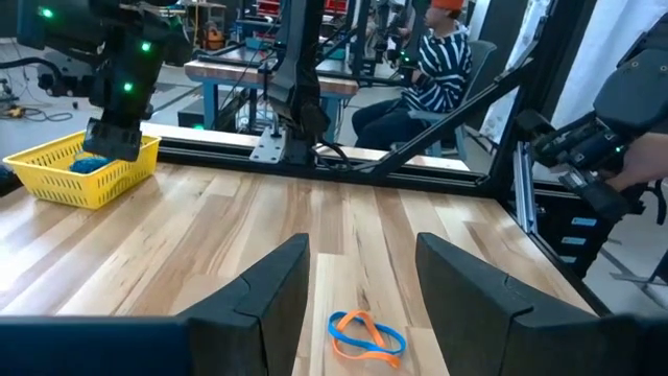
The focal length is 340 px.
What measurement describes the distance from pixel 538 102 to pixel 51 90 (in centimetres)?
65.8

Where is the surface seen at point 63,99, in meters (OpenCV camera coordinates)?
(-2.803, -0.935, 3.432)

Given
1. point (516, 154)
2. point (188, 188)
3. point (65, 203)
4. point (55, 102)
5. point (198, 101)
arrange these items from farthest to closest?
1. point (55, 102)
2. point (198, 101)
3. point (516, 154)
4. point (188, 188)
5. point (65, 203)

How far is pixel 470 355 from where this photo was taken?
73 mm

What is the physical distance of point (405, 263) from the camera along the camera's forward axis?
411 mm

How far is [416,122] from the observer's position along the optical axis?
1.92 metres

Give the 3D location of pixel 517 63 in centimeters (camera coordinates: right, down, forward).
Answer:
(28.0, -19.7, 51.8)

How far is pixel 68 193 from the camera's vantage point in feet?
1.36

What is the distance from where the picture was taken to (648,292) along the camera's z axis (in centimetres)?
178.0

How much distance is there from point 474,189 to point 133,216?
53.6 cm

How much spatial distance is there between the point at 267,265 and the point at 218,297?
1.7 cm

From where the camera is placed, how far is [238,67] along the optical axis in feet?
5.21

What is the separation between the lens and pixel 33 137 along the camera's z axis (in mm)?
2613

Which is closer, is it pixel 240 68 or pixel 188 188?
pixel 188 188

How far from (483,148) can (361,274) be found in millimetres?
3481

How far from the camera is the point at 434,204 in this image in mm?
560

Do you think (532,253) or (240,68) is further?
(240,68)
